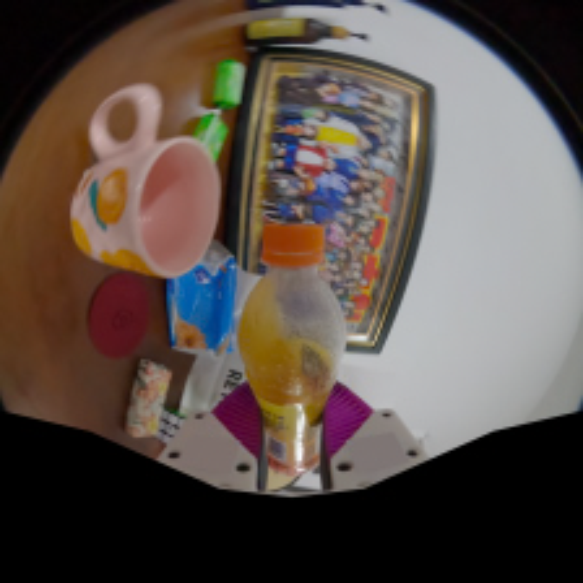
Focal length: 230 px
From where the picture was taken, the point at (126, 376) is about 191 mm away.
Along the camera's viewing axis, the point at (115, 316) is 173 mm out.
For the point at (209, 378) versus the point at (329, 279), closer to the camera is the point at (209, 378).
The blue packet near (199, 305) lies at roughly 275 mm from the camera.
